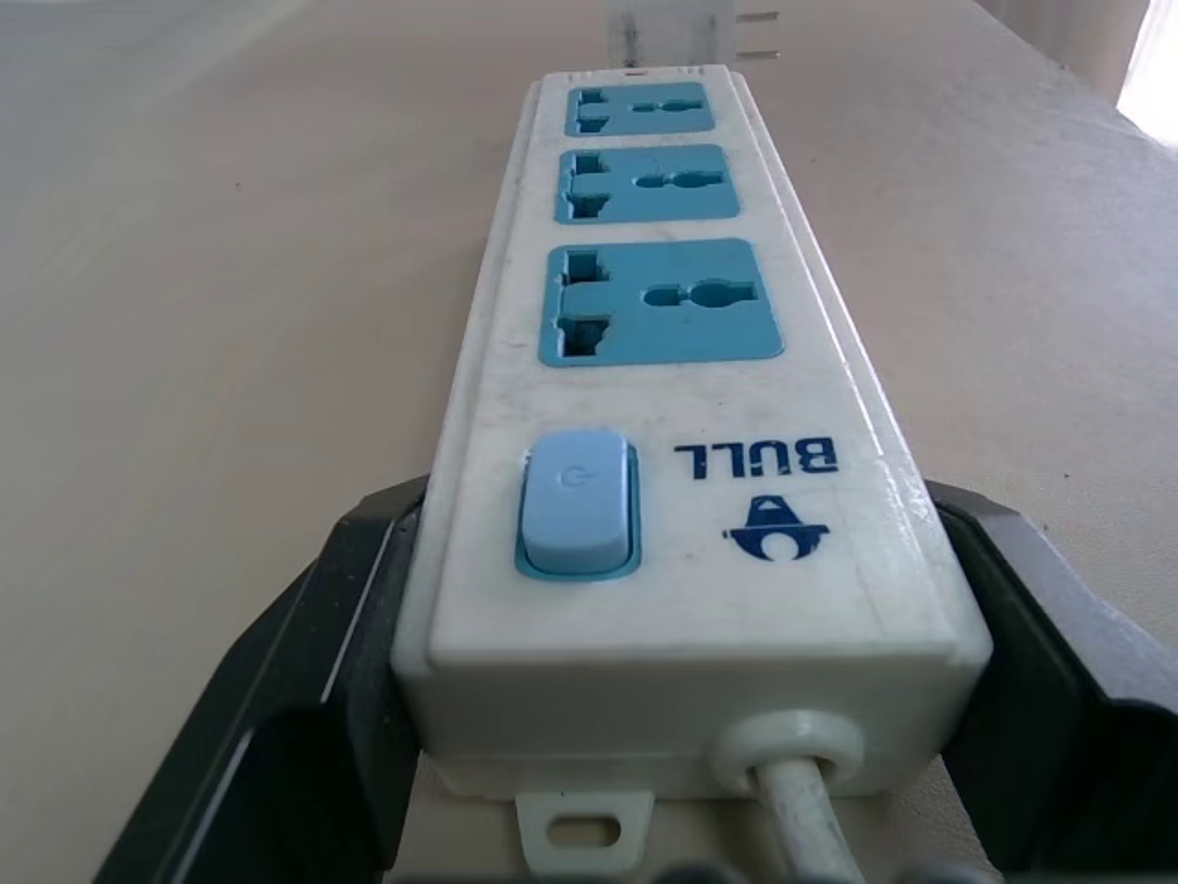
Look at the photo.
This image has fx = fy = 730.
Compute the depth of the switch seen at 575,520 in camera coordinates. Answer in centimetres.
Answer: I'd estimate 7.1 cm.
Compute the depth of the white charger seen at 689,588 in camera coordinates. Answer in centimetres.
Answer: I'd estimate 7.0 cm.
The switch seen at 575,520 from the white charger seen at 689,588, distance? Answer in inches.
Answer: roughly 0.5 in
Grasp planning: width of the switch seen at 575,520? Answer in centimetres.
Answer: It measures about 1.0 cm.
